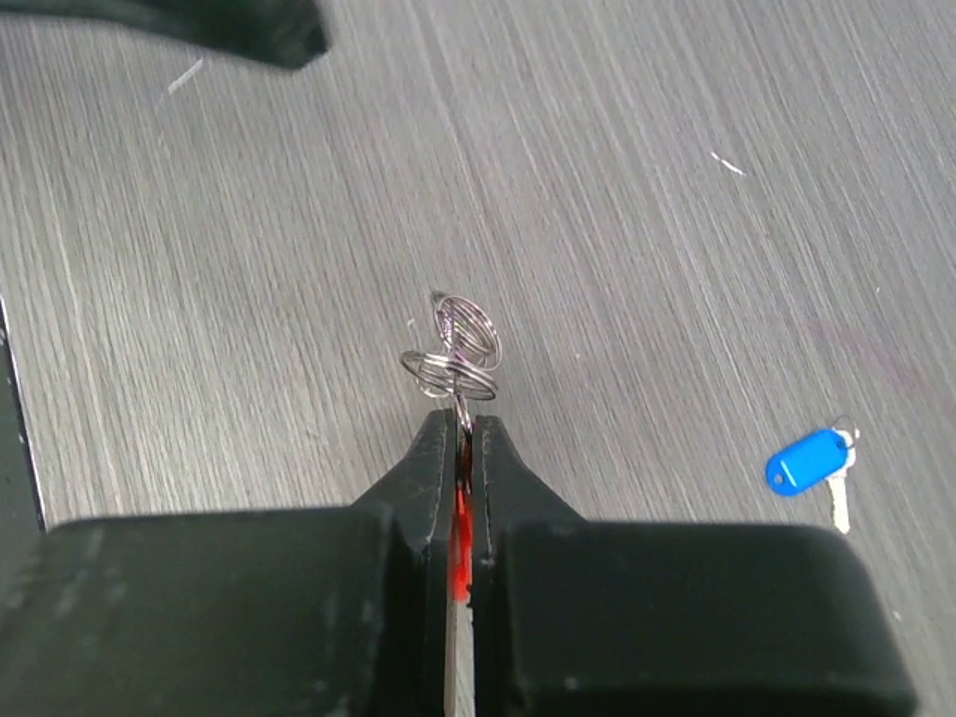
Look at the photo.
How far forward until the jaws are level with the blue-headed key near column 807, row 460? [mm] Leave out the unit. 70
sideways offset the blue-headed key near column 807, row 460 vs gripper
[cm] 17.1 right
